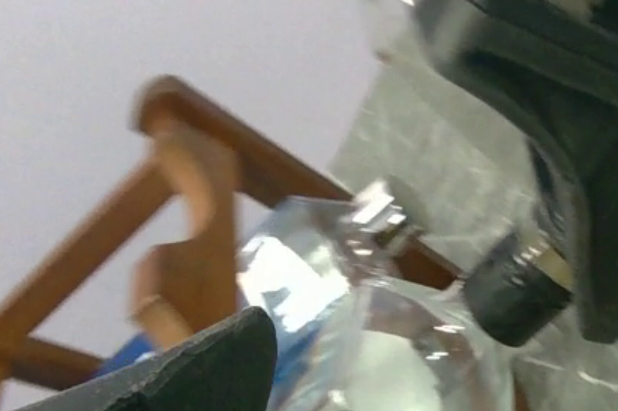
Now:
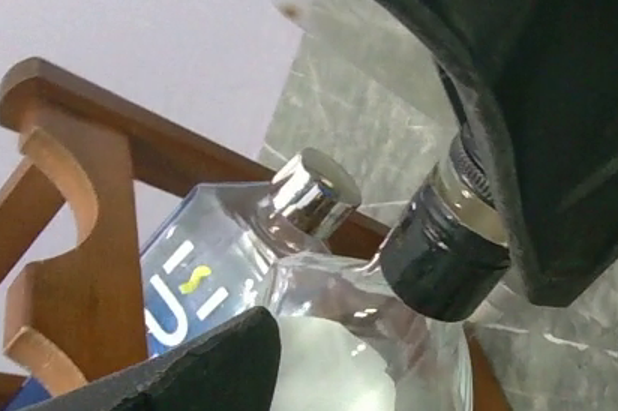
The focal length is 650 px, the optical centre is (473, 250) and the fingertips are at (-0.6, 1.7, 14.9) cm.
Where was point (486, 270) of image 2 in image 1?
[547, 308]
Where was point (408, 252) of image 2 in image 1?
[489, 285]
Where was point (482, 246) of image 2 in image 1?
[550, 288]
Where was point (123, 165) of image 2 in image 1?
[231, 173]
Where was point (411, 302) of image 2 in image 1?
[484, 325]
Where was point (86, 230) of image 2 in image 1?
[201, 223]
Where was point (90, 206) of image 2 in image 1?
[206, 204]
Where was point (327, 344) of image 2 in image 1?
[392, 355]
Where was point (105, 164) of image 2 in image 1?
[219, 171]
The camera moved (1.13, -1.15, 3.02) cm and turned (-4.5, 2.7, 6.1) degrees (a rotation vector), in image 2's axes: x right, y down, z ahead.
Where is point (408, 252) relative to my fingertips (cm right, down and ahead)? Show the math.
In image 1: (489, 285)
Lens distortion: small
Without the rotation = (489, 285) rotated by (4.5, -2.7, -6.1) degrees = (459, 234)
Shift in x = 459 - 408 = 51 px
Pixels from centre = 459 - 473 = -14 px
Depth = (focal length * move right - pixels from centre * move ahead) / shift = (650 * 1.13 - (-14) * 3.02) / 51 = (734.5 - (-42.28)) / 51 = 776.78 / 51 = 15.2 cm
Right of the camera = (x - centre x) * depth / focal length = (408 - 473) * 15.2 / 650 = -1.5 cm
Down from the camera = (y - centre y) * depth / focal length = (252 - 250) * 15.2 / 650 = 0.0 cm
From the fingertips = (right, down, depth) - fingertips = (-1.5, 0.0, 15.2) - (-0.6, 1.7, 14.9) = (-0.9, -1.7, 0.3) cm
If I closed now, would that point be between the fingertips? maybe
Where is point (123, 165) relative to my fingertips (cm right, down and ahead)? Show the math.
In image 1: (231, 173)
Lens distortion: small
Without the rotation = (231, 173) rotated by (4.5, -2.7, -6.1) degrees = (183, 148)
Shift in x = 183 - 123 = 60 px
Pixels from centre = 183 - 473 = -290 px
Depth = (focal length * move right - pixels from centre * move ahead) / shift = (650 * 1.13 - (-290) * 3.02) / 60 = (734.5 - (-875.8)) / 60 = 1610.3 / 60 = 26.8 cm
Right of the camera ~ -14.6 cm
Down from the camera ~ -3.5 cm
From the fingertips = (right, down, depth) - fingertips = (-14.6, -3.5, 26.8) - (-0.6, 1.7, 14.9) = (-14.0, -5.2, 11.9) cm
If I closed now, would that point be between the fingertips? no
